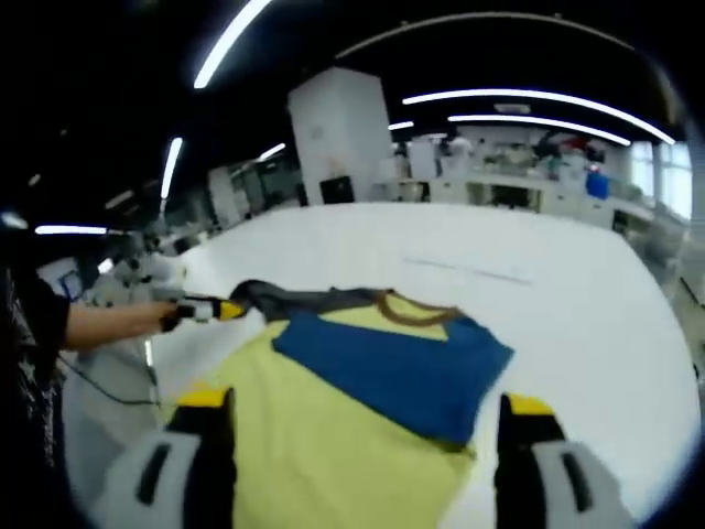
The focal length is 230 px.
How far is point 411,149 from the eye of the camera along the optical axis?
216.4 centimetres

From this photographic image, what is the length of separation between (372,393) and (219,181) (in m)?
4.933

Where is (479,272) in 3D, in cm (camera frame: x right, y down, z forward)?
(21.9, -2.2, 39.2)

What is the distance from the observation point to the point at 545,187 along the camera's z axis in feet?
4.855

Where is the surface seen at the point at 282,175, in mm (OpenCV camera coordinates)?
(-1592, -2202, 4141)

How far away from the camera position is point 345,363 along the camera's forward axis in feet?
0.926

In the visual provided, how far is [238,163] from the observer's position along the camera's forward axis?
378.1 cm

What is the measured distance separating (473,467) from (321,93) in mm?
3479

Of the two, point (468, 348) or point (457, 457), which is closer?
point (457, 457)

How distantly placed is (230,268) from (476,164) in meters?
2.459

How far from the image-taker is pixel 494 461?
0.136 meters

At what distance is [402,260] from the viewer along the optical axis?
0.489 meters

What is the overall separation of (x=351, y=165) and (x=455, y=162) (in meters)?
1.300

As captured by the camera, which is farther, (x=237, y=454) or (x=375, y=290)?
(x=375, y=290)

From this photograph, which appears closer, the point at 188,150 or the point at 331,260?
the point at 331,260

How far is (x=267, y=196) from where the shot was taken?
435.6 centimetres

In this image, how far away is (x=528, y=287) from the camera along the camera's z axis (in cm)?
32.4

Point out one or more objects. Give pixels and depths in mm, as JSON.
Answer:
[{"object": "garment", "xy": [320, 441], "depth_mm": 193}, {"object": "blue sleeve", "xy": [397, 364], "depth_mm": 268}]
